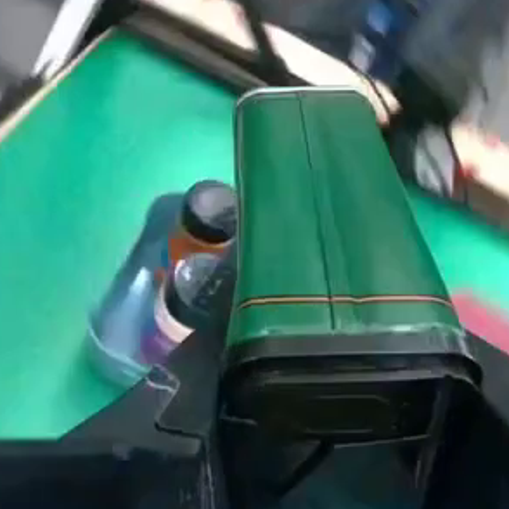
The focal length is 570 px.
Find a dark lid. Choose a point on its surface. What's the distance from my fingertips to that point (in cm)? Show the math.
Where the fingertips would meet: at (330, 326), depth ≈ 10.9 cm
Dark lid: at (212, 196), depth ≈ 40.2 cm
Ahead = object depth - fingertip depth = 40.2 - 10.9 = 29.3 cm
Right of the fingertips ≈ -5.5 cm
Down from the fingertips ≈ -4.2 cm
Distance = sqrt(ahead^2 + right^2 + down^2) = sqrt(29.3^2 + (-5.5)^2 + (-4.2)^2) = 30.1 cm
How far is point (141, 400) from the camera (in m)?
0.07
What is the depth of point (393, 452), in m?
0.07
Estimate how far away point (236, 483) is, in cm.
7.5
